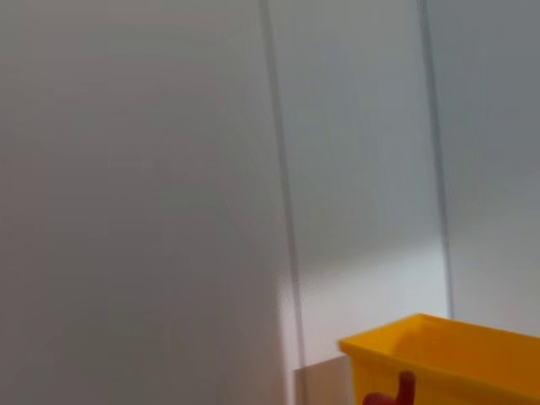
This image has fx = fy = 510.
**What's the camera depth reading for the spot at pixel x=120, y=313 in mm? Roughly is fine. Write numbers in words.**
three hundred seventy-five millimetres

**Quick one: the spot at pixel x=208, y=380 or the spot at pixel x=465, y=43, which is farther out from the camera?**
the spot at pixel x=465, y=43

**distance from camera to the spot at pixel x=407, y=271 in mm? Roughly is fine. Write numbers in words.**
seven hundred twenty-eight millimetres

